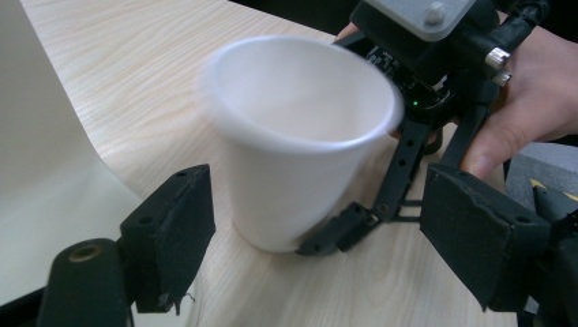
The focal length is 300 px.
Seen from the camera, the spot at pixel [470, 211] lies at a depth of 7.4 centimetres.
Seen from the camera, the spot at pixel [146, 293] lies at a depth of 6.7 centimetres.
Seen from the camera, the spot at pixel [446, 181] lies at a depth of 8.5 centimetres.
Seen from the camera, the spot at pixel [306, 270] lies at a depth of 16.3 centimetres.
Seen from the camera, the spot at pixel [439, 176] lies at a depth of 8.8 centimetres.
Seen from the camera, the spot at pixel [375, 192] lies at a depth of 20.7 centimetres.
